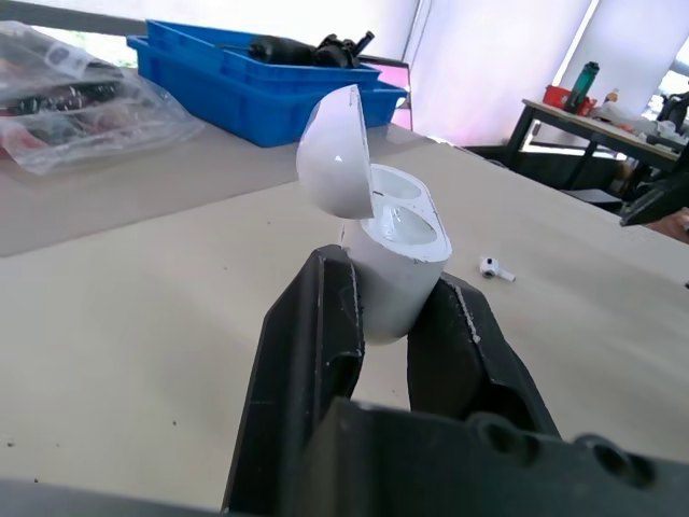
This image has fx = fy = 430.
what depth is pixel (360, 156) at
(A) 2.9 inches
(B) 1.2 inches
(C) 0.8 inches
(D) 1.9 inches
(A) 2.9 inches
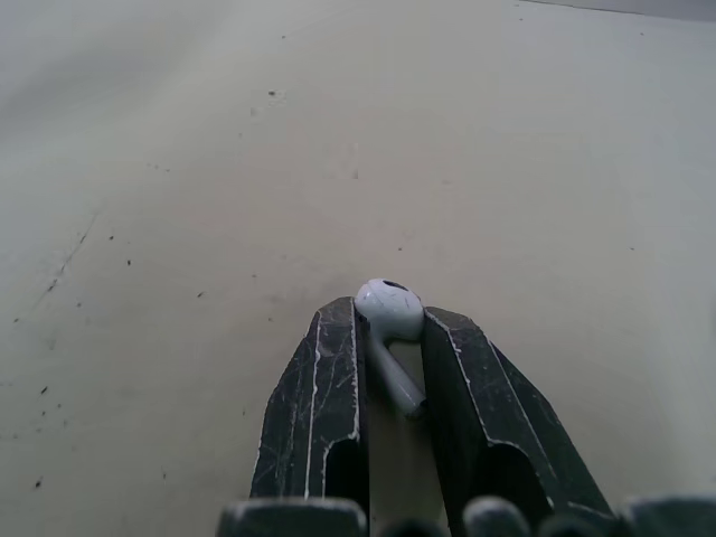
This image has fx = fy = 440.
what depth is pixel (280, 441) at
(A) 0.7 inches
(B) 2.4 inches
(C) 1.3 inches
(B) 2.4 inches
